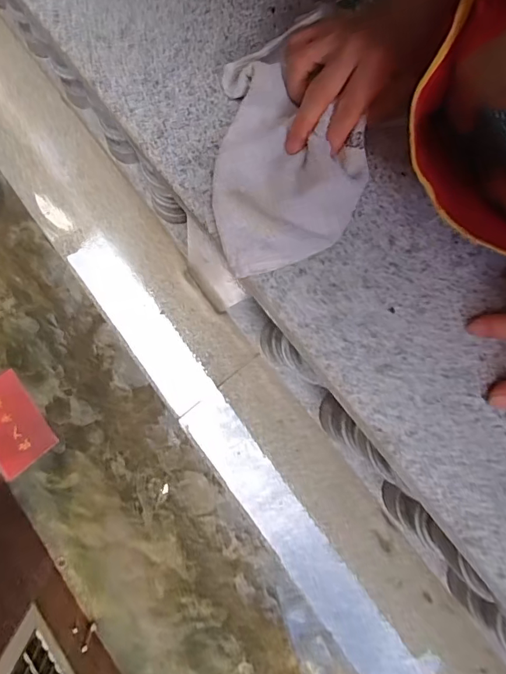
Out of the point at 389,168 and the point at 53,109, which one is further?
the point at 53,109

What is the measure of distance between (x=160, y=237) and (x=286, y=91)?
940 millimetres

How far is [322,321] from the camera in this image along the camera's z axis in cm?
34.6

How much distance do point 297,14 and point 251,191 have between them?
169 mm

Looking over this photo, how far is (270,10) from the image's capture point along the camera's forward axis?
0.336m

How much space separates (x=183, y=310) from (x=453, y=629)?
93.7 centimetres

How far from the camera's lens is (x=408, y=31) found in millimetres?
321

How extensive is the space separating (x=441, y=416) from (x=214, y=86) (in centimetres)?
29.1

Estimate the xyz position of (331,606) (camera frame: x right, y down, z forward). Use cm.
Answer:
(15.7, 58.5, 130.2)

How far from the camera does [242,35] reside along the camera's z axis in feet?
1.093

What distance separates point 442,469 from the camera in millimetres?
358

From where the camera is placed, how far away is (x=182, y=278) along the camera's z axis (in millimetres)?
1215

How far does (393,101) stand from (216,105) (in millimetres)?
137

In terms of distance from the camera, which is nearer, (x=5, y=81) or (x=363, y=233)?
(x=363, y=233)

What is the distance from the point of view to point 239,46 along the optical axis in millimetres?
334

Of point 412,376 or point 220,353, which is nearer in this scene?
point 412,376

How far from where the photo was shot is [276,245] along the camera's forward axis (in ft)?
1.043

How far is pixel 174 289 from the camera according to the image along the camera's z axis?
1.218 m

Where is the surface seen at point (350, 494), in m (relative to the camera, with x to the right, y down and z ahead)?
(0.211, 0.343, 1.285)

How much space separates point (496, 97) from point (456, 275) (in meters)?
0.142

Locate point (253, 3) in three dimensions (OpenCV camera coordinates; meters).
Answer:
(0.003, -0.283, 0.334)
